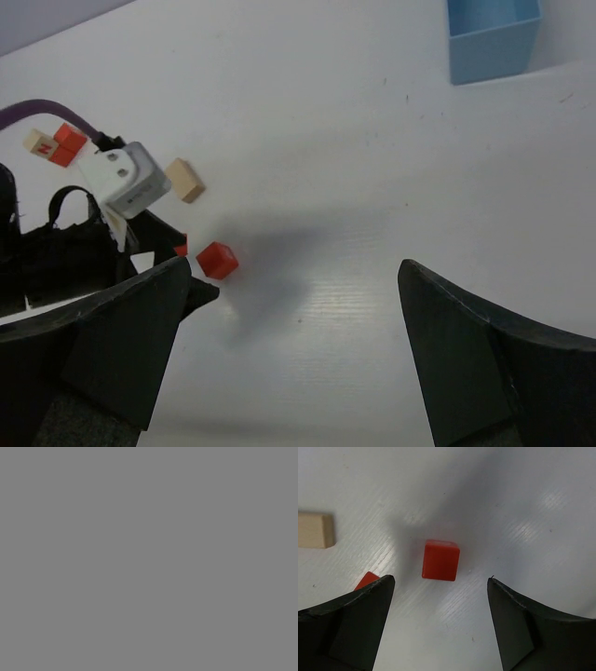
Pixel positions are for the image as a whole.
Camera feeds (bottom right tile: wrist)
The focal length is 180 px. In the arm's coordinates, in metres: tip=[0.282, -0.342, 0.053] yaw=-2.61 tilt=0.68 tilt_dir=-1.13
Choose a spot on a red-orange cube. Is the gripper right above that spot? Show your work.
Red-orange cube: at (441, 559)
Where the gripper would land: (439, 578)
Gap right in the picture ~ 0.002 m
Gap up in the picture ~ 0.016 m
Picture right, in the arm's axes = (cos(yaw), sin(yaw)) = (cos(-2.61), sin(-2.61)) = (-0.862, -0.507)
Picture up, in the arm's axes = (-sin(yaw), cos(yaw)) = (0.507, -0.862)
Move = gap right * picture right + gap up * picture up = 0.002 * (-0.862, -0.507) + 0.016 * (0.507, -0.862) = (0.006, -0.015) m
New position = tip + move = (0.282, -0.342) + (0.006, -0.015) = (0.288, -0.357) m
Length of the move = sqrt(0.006**2 + (-0.015)**2) = 0.016 m
Lined up (within 0.02 m)? 0.016 < 0.02, so yes
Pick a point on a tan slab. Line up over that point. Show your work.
Tan slab: at (316, 530)
Where the gripper would land: (439, 578)
Gap right in the picture ~ -0.104 m
Gap up in the picture ~ 0.039 m
Picture right, in the arm's axes = (cos(yaw), sin(yaw)) = (cos(-2.61), sin(-2.61)) = (-0.862, -0.507)
Picture up, in the arm's axes = (-sin(yaw), cos(yaw)) = (0.507, -0.862)
Move = gap right * picture right + gap up * picture up = -0.104 * (-0.862, -0.507) + 0.039 * (0.507, -0.862) = (0.109, 0.019) m
New position = tip + move = (0.282, -0.342) + (0.109, 0.019) = (0.391, -0.323) m
Length of the move = sqrt(0.109**2 + 0.019**2) = 0.111 m
Lined up before moving (within 0.02 m)? 0.111 >= 0.02, so no
